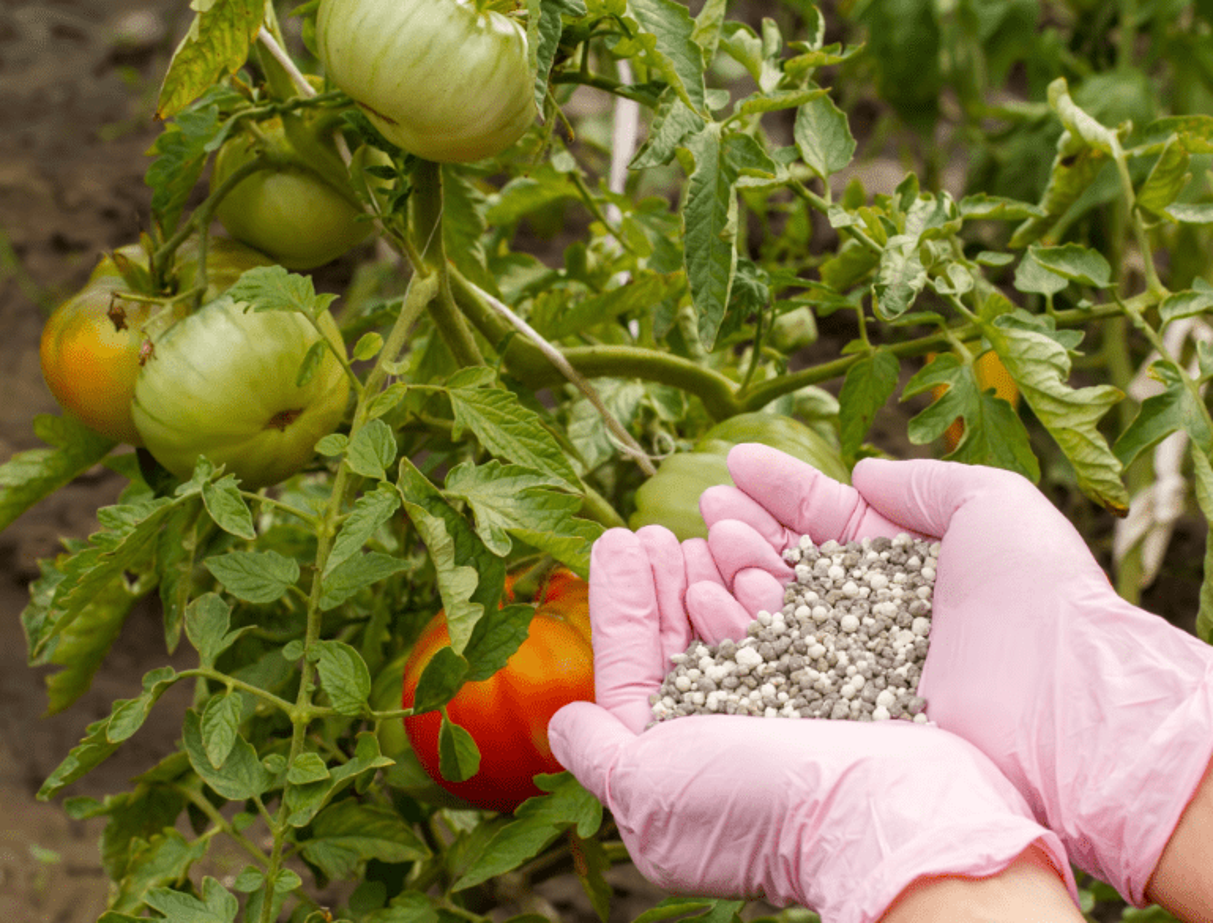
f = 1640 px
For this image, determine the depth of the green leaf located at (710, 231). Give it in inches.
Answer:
It's roughly 23.0 inches from the lens.
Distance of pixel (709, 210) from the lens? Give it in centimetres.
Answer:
58.4 centimetres or so.
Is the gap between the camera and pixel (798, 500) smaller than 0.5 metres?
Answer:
No.
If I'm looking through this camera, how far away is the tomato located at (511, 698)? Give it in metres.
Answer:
Maybe 0.639 metres.
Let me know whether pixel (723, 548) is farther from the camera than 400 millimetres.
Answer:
Yes.
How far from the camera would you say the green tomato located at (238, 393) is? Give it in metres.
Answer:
Depth: 0.589 metres.
